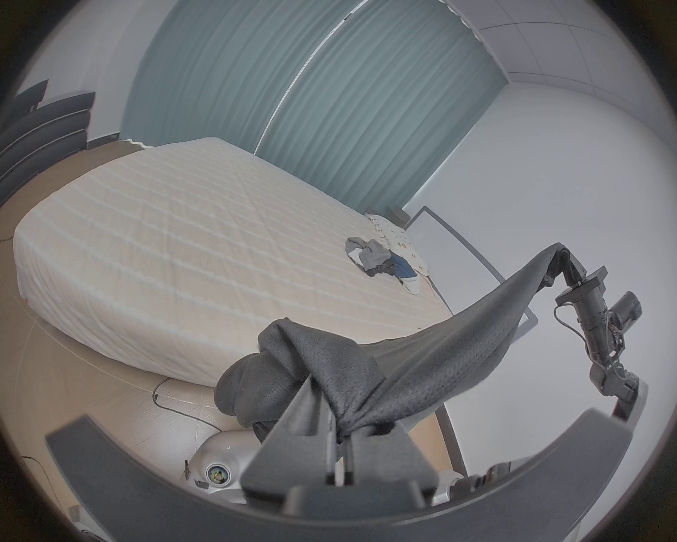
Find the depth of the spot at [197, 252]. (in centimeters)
Maybe 38.2 cm.
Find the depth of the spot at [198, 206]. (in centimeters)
Maybe 48.2 cm.
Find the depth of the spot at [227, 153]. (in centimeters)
Maybe 94.1 cm.
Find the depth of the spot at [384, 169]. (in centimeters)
Maybe 172.1 cm.
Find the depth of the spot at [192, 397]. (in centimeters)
Maybe 42.5 cm.
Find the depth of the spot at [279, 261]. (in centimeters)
Maybe 54.8 cm.
